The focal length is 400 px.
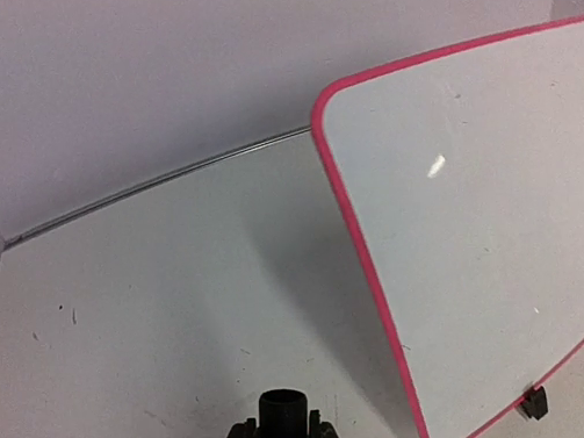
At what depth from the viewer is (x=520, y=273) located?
0.813 ft

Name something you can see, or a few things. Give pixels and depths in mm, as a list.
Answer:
- short black cap [283, 411]: 80 mm

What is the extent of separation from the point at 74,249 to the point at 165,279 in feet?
0.568

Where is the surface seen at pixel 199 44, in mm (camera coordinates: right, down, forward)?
(-127, -241, 501)

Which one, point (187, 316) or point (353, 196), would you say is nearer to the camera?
point (353, 196)

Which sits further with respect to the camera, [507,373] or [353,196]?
[507,373]

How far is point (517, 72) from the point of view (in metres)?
0.230

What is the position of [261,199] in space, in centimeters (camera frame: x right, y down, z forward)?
(-3.9, -2.6, 51.4)

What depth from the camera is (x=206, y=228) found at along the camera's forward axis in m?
0.492

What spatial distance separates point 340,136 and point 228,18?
0.386m

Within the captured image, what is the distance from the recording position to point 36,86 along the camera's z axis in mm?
449

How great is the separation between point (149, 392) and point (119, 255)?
0.662 feet

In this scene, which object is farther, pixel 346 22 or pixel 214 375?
pixel 346 22

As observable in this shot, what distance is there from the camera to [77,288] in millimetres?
451

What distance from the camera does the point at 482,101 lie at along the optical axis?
224mm

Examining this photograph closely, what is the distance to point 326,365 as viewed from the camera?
0.345 metres

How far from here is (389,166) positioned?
0.690 ft

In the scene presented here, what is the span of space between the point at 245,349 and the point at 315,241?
14.9 cm
